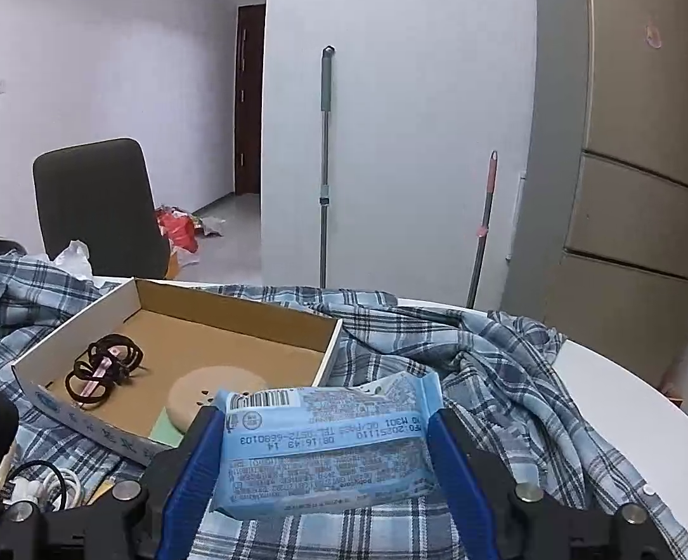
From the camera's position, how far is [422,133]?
1262mm

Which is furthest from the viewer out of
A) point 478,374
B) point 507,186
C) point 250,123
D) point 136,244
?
point 250,123

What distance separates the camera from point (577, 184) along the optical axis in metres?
0.804

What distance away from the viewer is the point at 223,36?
3229mm

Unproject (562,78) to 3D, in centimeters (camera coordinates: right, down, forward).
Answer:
(61.7, -57.6, 86.4)

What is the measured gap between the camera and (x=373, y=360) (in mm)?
340

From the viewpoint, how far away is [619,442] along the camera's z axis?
0.270m

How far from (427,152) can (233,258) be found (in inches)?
66.61

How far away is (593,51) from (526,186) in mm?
622

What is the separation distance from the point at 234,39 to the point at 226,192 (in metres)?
1.738

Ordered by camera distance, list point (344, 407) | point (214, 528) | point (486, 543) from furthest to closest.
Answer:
1. point (214, 528)
2. point (344, 407)
3. point (486, 543)

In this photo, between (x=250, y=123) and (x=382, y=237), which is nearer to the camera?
(x=382, y=237)

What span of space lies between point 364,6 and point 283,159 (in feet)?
2.115

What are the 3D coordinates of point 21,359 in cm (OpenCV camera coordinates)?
(-27.0, 6.1, 24.0)

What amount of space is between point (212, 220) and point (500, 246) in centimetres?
258.2

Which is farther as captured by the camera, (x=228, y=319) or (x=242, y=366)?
(x=228, y=319)

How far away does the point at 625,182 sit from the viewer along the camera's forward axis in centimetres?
75.5

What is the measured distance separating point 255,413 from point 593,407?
13.96 inches

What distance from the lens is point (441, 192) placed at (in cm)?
133.1

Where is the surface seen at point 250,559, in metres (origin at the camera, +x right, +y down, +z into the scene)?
(-0.052, 0.157, 0.174)

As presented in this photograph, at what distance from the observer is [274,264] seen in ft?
5.031

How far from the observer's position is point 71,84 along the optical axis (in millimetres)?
1580

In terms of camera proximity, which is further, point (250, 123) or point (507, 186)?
point (250, 123)
